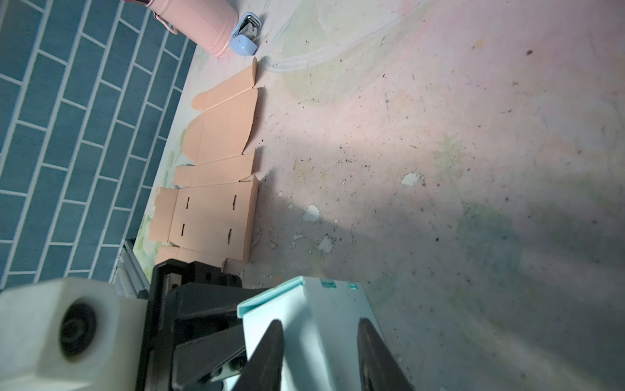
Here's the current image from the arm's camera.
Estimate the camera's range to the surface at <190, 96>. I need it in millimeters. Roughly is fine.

489 mm.

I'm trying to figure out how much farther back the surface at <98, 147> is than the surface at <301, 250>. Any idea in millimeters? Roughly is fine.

263 mm.

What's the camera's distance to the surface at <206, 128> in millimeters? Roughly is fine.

395 mm.

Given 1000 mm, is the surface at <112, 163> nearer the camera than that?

Yes.

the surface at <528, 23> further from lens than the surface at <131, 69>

No.

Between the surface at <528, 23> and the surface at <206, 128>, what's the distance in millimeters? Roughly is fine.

421 mm.

